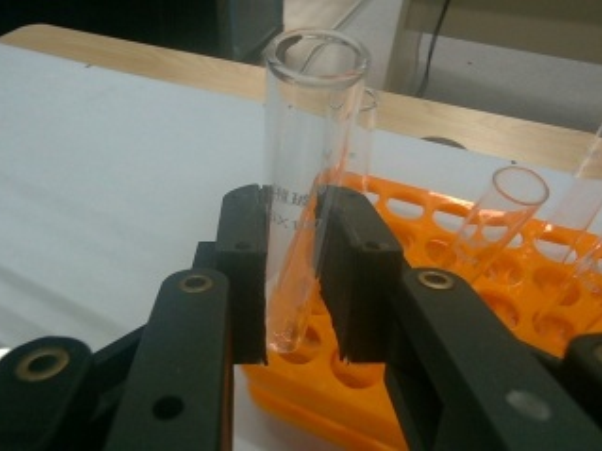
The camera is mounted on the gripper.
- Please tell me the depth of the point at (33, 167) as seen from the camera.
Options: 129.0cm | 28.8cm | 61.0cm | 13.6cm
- 28.8cm
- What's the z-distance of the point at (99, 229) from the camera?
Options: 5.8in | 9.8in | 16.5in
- 9.8in
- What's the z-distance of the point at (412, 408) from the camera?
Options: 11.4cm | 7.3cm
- 7.3cm
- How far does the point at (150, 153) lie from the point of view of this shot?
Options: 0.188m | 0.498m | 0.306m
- 0.306m
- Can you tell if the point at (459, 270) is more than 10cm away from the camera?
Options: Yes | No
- Yes
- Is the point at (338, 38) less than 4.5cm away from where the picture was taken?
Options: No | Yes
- No
